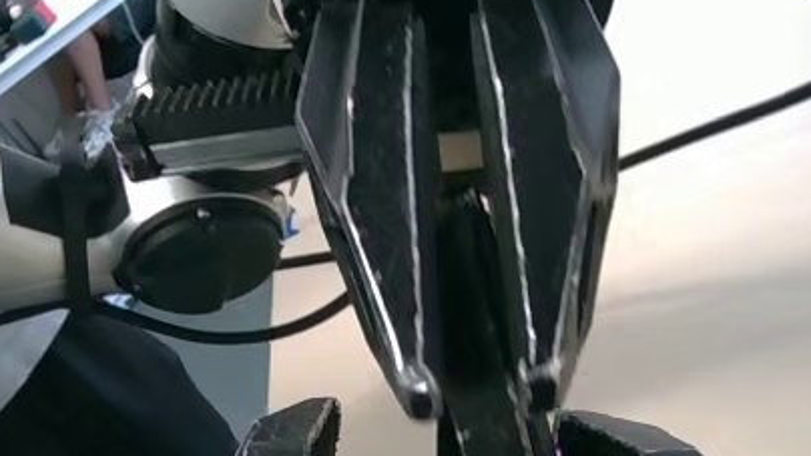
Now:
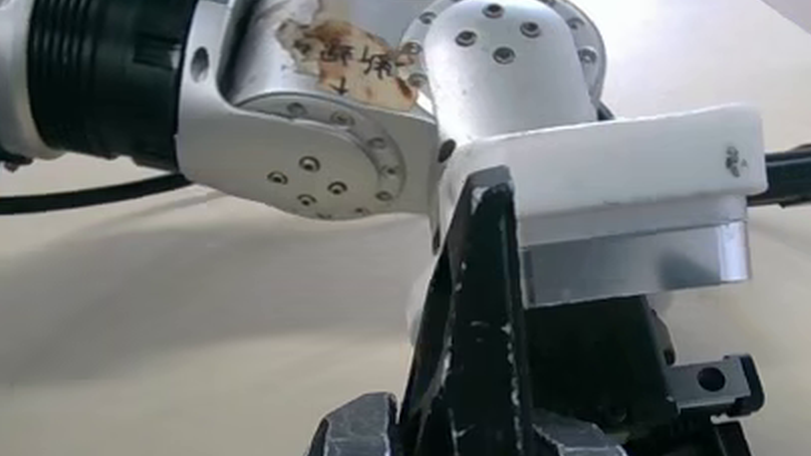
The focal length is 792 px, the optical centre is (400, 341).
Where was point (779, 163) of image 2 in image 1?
moved
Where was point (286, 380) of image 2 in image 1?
out of view
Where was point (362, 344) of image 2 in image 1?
out of view
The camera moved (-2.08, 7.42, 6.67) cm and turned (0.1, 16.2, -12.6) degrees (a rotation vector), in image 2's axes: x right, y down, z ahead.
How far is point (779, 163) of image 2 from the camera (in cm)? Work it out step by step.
Same point in image 1: it moved, so can't triangulate
Depth ≈ 12.6 cm
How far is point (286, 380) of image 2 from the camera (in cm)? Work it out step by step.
Same point in image 1: out of view, so can't triangulate
Depth ≈ 24.0 cm
